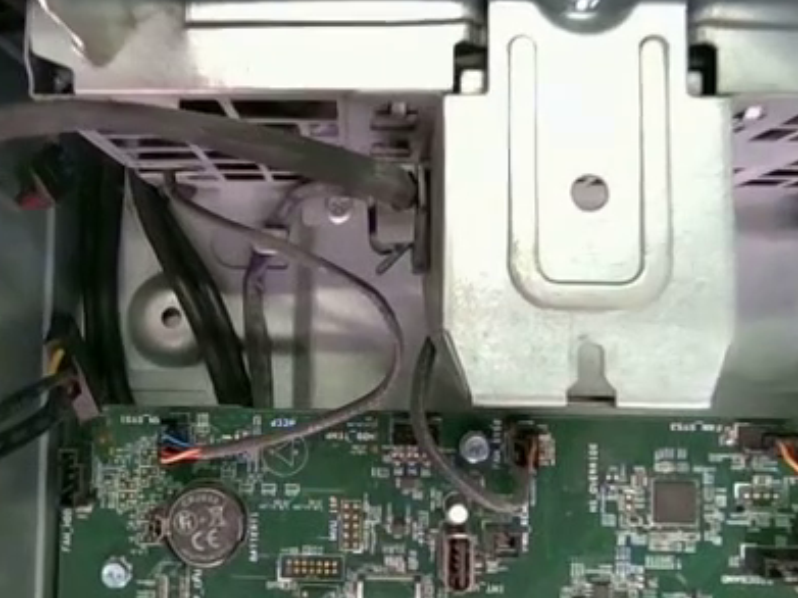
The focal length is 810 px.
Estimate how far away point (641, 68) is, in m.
0.135
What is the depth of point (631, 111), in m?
0.134
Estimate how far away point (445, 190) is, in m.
0.136
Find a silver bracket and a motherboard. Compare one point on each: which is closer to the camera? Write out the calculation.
Silver bracket: at (580, 280), depth ≈ 13.3 cm
Motherboard: at (680, 590), depth ≈ 20.9 cm
Comparison: 13.3 < 20.9
Closer to the camera: silver bracket
